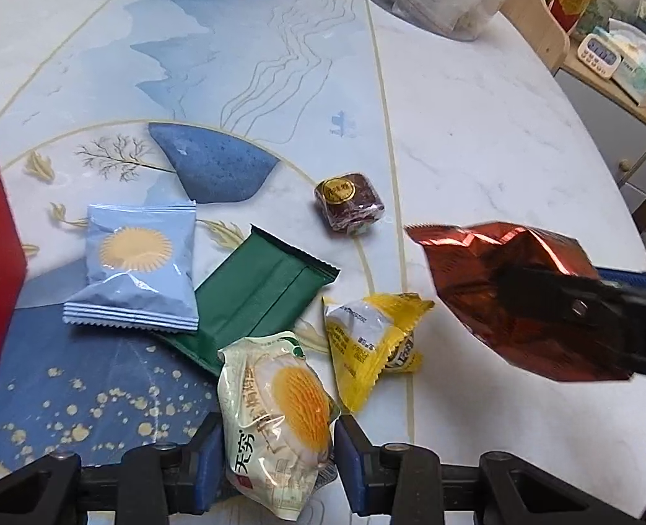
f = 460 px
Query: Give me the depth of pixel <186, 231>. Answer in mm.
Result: 236 mm
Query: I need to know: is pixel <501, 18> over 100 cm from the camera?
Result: nope
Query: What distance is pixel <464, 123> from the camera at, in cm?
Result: 42.4 cm
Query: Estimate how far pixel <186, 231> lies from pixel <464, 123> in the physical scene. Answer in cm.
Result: 30.6 cm
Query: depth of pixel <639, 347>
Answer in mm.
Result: 110 mm
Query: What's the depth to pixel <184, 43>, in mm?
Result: 374 mm
